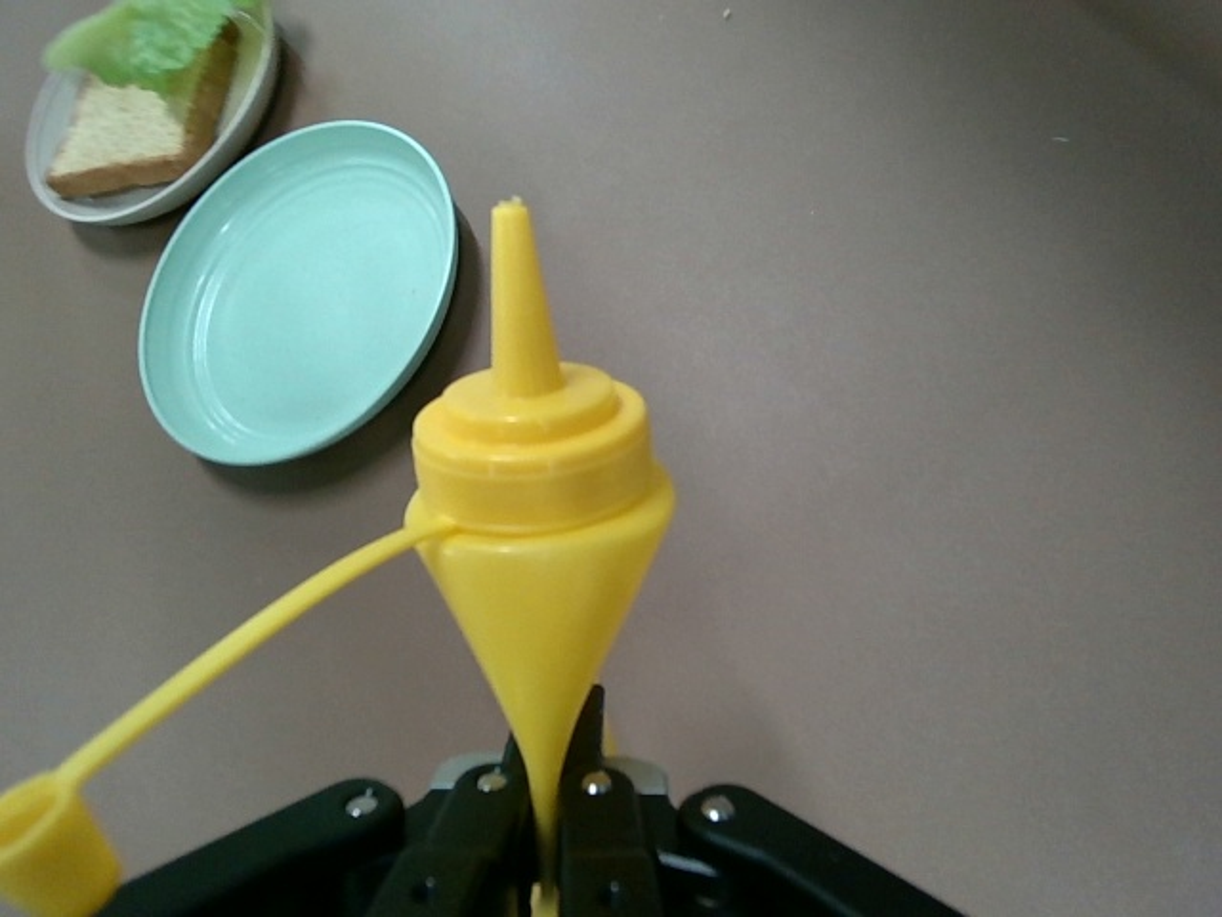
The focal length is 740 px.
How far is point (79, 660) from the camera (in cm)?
38.8
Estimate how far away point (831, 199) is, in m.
0.328
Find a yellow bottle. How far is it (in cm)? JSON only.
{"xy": [531, 449], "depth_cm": 10.5}
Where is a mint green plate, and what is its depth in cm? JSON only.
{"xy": [302, 285], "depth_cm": 40.6}
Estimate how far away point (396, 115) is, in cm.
43.0
